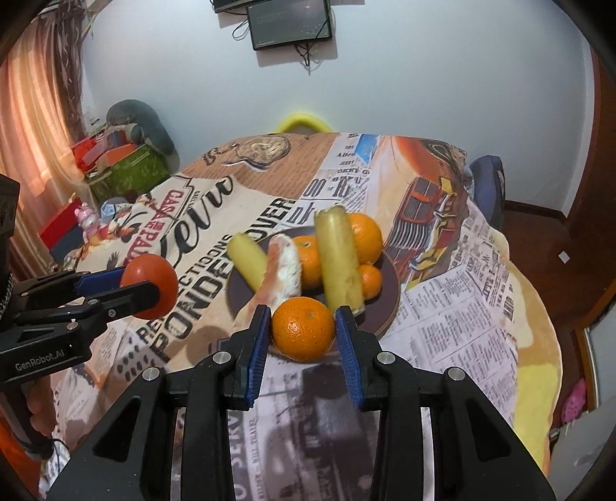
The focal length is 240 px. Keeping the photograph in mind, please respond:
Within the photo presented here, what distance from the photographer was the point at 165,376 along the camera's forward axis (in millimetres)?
68

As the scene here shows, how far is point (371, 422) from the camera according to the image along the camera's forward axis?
161 millimetres

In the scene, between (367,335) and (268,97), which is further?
(268,97)

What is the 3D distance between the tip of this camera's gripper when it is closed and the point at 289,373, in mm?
102

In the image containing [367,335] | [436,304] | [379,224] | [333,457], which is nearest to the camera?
[367,335]

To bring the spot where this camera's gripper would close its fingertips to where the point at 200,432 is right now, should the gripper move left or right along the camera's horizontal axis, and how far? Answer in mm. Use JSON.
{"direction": "left", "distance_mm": 27}

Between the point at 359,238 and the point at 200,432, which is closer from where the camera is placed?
the point at 200,432

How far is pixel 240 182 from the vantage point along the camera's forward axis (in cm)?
45.5

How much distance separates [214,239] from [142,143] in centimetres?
144.2

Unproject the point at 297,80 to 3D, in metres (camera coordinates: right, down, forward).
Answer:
(-0.018, -0.914, 1.001)

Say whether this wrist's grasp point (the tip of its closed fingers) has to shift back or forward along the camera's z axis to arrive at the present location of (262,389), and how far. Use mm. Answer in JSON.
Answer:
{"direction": "forward", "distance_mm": 62}

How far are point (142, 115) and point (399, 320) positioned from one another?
5.530 feet

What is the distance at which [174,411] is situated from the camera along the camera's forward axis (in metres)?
0.062

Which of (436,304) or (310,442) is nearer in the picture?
(310,442)

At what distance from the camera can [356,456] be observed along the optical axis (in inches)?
5.50

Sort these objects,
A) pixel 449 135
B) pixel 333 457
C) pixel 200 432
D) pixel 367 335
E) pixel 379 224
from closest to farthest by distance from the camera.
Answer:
pixel 200 432
pixel 367 335
pixel 333 457
pixel 379 224
pixel 449 135

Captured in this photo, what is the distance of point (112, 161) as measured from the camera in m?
1.008

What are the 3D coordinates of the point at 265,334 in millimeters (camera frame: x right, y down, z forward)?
(-16, 35, 102)

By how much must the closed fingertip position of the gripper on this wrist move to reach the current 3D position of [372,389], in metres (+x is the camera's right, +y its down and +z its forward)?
(0.022, 0.007, -0.063)

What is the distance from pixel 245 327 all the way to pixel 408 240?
243mm

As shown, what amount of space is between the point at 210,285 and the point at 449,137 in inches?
54.69

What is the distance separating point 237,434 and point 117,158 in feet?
5.152

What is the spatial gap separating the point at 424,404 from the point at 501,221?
4.655ft

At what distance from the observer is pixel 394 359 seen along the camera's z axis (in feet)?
0.248

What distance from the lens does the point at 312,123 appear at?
113.9cm

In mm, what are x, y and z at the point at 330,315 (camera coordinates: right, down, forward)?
(15, 30, 117)

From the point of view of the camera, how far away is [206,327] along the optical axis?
246 millimetres
